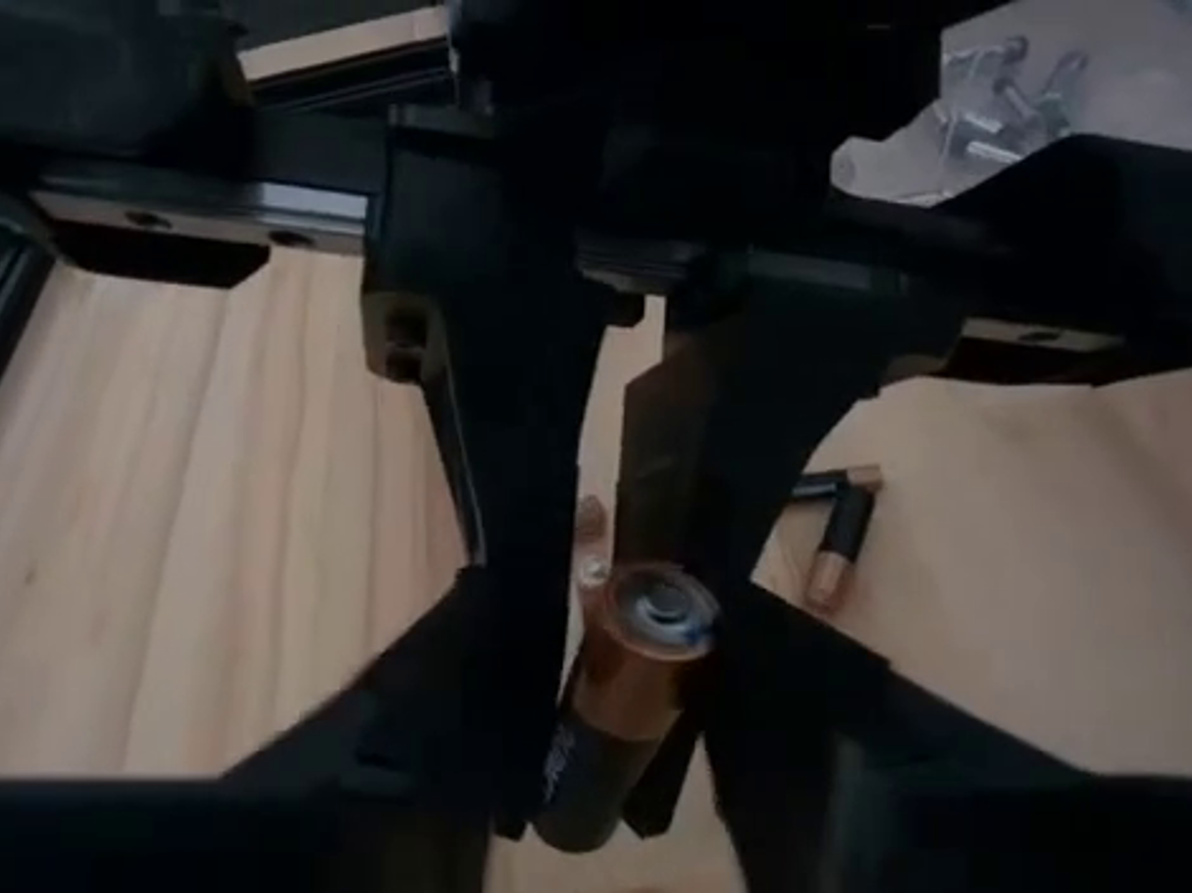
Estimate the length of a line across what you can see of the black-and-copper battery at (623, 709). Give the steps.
Real size ≈ 1.3 cm
Endpoints: (565, 698), (674, 719)
Size in the image = √((674 - 565)² + (719 - 698)²) = 111 px
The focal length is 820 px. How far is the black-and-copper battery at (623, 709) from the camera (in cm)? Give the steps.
Distance = focal length × real size / size in the image = 820 × 1.3 / 111 = 9.6 cm
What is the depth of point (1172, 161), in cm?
10.9
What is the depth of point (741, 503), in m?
0.111
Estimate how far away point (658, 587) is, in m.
0.099
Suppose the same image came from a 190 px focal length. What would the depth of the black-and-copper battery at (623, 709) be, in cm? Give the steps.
Distance = focal length × real size / size in the image = 190 × 1.3 / 111 = 2.2 cm
